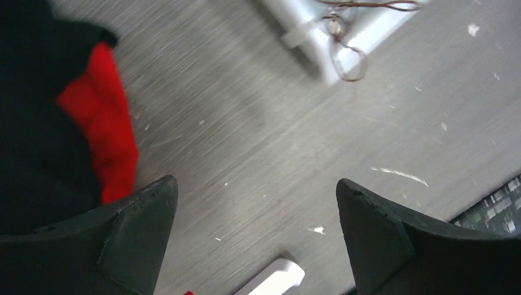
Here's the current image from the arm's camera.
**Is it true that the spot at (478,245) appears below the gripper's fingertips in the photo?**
yes

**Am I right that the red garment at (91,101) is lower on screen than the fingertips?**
no

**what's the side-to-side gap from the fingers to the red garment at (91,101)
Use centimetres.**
15.8 centimetres to the left

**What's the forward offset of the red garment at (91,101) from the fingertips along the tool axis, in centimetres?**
~11.3 centimetres

